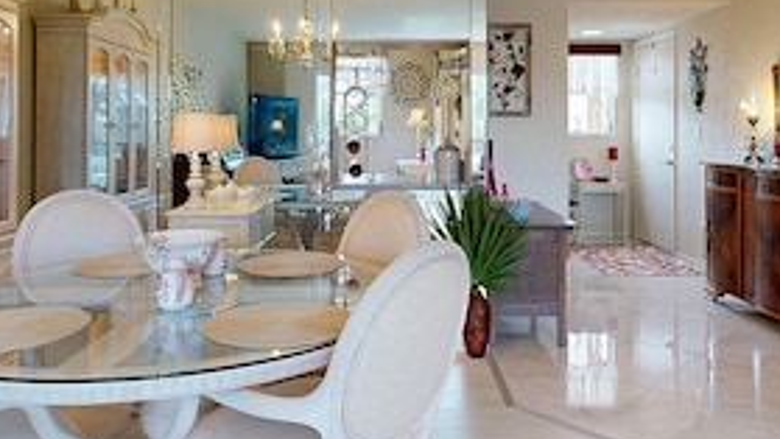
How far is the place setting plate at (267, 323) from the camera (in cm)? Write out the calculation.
Edges: (203, 326), (343, 326)
Physical size: about 31.3 cm
Size in pixels = 343 - 203 = 140 px
Focal length: about 740 px
Depth = focal length * physical size / size in pixels = 740 * 31.3 / 140 = 165.4 cm
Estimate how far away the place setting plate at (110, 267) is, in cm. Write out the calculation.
Edges: (72, 271), (146, 262)
Physical size: about 23.1 cm
Size in pixels = sqrt((146 - 72)^2 + (271 - 262)^2) = 75 px
Depth = focal length * physical size / size in pixels = 740 * 23.1 / 75 = 227.9 cm
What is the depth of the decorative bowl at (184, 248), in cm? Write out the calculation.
Edges: (143, 251), (224, 251)
Physical size: about 20.2 cm
Size in pixels = 224 - 143 = 81 px
Depth = focal length * physical size / size in pixels = 740 * 20.2 / 81 = 184.5 cm
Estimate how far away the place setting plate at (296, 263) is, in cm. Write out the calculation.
Edges: (238, 265), (342, 265)
Physical size: about 32.9 cm
Size in pixels = 342 - 238 = 104 px
Depth = focal length * physical size / size in pixels = 740 * 32.9 / 104 = 234.1 cm
